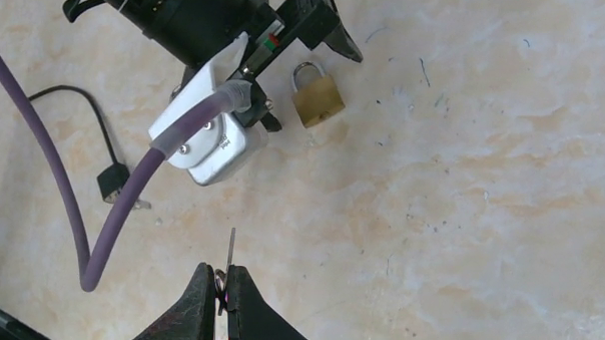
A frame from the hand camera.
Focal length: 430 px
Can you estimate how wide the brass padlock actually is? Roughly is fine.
4 cm

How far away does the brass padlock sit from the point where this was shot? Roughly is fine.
36 cm

